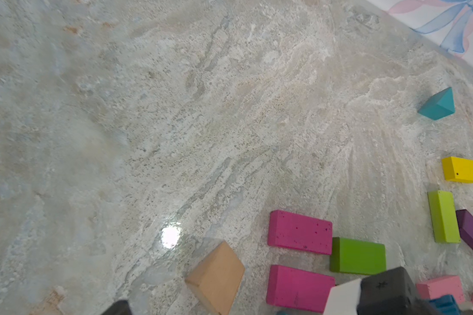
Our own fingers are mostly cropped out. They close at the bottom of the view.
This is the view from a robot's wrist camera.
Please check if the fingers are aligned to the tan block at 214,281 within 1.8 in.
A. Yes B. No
B
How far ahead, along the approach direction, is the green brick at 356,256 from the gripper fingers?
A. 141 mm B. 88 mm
A
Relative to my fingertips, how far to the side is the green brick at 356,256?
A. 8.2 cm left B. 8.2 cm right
B
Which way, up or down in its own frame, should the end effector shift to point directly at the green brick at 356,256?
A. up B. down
B
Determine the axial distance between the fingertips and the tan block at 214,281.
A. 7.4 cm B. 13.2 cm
A
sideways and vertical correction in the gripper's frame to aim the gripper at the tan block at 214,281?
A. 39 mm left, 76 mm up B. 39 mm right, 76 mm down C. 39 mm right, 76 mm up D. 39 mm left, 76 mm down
D
